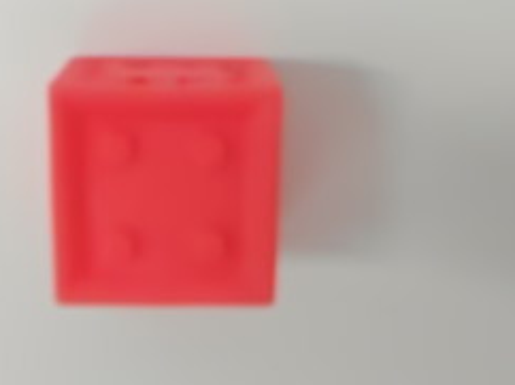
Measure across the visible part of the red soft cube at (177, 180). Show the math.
Physical span ≈ 5.2 cm
Edges: (54, 180), (277, 180)
Apparent span = 277 - 54 = 223 px
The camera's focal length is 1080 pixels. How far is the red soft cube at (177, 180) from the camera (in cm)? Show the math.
Distance = focal length * physical span / apparent span = 1080 * 5.2 / 223 = 25.2 cm
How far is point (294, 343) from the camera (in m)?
0.318
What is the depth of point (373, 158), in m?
0.302
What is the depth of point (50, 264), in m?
0.311
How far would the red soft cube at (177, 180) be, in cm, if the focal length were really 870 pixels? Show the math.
Distance = focal length * physical span / apparent span = 870 * 5.2 / 223 = 20.3 cm
